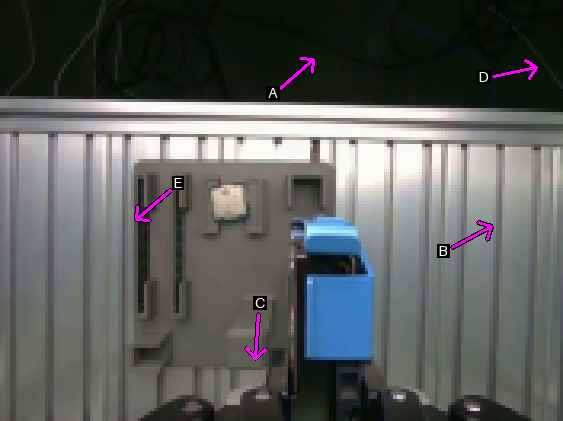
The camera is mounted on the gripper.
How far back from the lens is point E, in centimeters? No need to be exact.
41 cm
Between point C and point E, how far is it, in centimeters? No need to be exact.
19 cm
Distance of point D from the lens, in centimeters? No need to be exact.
122 cm
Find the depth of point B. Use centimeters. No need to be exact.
43 cm
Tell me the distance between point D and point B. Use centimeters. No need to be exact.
108 cm
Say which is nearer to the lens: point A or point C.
Point C
